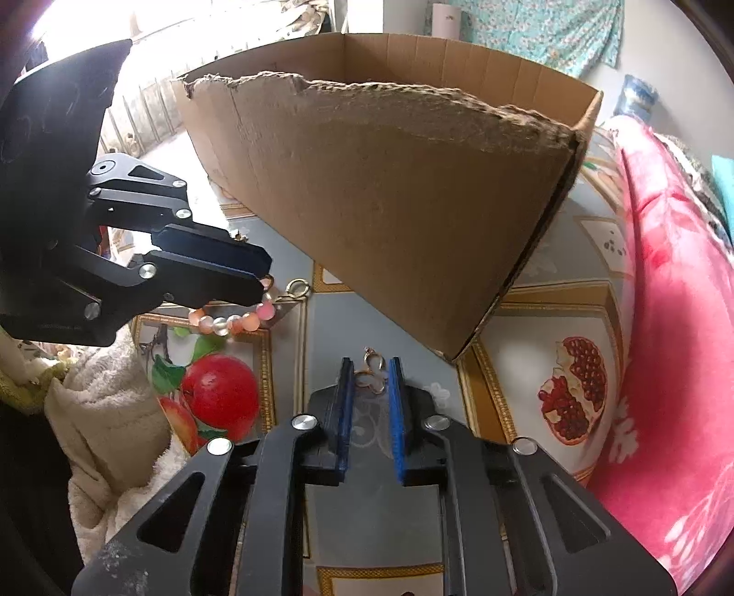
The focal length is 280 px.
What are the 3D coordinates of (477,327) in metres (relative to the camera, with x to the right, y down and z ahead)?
(0.037, 0.009, 0.096)

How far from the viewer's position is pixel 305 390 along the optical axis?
0.125 metres

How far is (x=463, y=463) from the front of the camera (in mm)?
63

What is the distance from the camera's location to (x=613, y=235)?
0.182 m

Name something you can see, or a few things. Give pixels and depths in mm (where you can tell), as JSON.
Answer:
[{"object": "small gold butterfly-shaped charm", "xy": [373, 374], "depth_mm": 129}, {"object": "box", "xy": [390, 206], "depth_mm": 83}, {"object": "pink blanket", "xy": [664, 321]}, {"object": "table", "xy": [330, 321], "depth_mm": 145}]

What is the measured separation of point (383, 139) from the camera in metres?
0.065

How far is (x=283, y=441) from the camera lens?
0.068 meters

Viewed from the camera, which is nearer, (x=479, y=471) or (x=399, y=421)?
(x=479, y=471)

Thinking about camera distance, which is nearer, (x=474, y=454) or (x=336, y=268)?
(x=474, y=454)

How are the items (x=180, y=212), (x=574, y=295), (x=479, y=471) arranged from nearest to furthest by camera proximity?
(x=479, y=471)
(x=180, y=212)
(x=574, y=295)

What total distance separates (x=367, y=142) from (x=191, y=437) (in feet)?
0.493

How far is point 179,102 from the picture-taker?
146mm

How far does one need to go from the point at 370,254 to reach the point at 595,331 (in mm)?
145

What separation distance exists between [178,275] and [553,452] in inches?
7.24

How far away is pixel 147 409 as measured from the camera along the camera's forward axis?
0.114 meters

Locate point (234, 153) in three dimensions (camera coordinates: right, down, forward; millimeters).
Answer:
(-86, -90, 138)

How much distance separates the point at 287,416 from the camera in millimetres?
117

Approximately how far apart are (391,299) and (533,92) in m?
0.226
